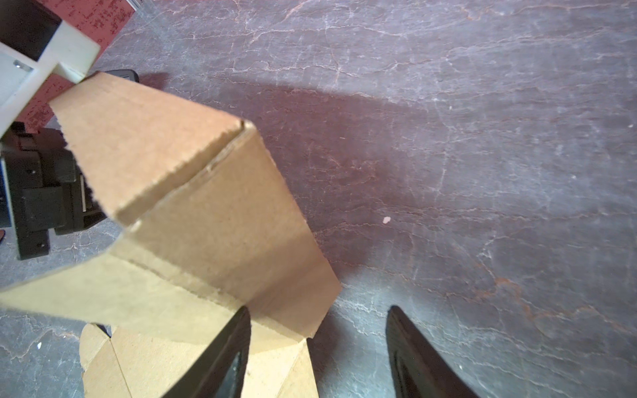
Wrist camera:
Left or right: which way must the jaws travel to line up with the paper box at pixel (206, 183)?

Left

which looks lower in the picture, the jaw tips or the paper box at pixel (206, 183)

The jaw tips

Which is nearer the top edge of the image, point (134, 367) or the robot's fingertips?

The robot's fingertips

